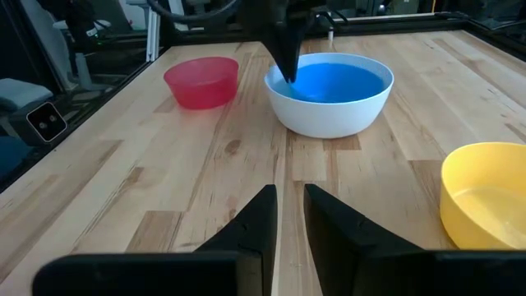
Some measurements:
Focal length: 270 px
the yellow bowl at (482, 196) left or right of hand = right
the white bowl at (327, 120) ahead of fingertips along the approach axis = 201 millimeters
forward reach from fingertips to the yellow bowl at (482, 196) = 115 millimeters
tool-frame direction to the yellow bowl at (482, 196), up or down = down
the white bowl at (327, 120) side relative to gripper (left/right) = right
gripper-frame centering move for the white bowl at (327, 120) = 61 millimeters to the right / 21 millimeters down
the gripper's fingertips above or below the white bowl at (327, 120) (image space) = below
